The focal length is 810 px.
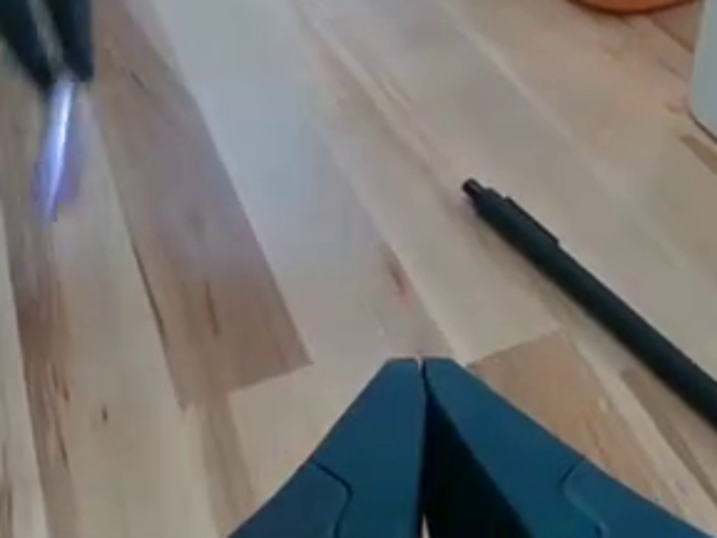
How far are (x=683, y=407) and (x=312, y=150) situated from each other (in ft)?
0.559

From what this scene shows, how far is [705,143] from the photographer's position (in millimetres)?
331

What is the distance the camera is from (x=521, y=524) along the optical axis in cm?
6.4

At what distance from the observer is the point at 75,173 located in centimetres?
32.3

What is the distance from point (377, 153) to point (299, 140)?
0.033 m

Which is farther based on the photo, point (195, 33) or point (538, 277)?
point (195, 33)

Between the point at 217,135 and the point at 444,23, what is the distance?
0.132 meters

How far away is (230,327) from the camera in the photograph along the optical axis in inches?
10.63

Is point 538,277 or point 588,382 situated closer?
point 588,382

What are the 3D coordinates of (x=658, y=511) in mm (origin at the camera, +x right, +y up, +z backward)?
(25, -20, -67)

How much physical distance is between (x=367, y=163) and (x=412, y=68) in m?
0.069

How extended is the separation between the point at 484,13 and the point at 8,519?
30.9 cm

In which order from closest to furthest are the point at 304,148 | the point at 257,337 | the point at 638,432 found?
1. the point at 638,432
2. the point at 257,337
3. the point at 304,148

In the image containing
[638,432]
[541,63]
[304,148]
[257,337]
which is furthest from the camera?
[541,63]

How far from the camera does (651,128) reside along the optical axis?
13.30 inches

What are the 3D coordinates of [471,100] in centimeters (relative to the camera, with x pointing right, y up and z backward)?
(5.0, 7.4, -35.3)

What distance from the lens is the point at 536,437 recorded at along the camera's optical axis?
81mm

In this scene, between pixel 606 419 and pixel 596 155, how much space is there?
125mm

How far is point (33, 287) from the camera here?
0.927 feet

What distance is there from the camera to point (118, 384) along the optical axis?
25.5cm

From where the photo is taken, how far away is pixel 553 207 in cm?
30.6

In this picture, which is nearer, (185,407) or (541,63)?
(185,407)

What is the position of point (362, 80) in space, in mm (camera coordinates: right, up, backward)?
(2, 85, -363)
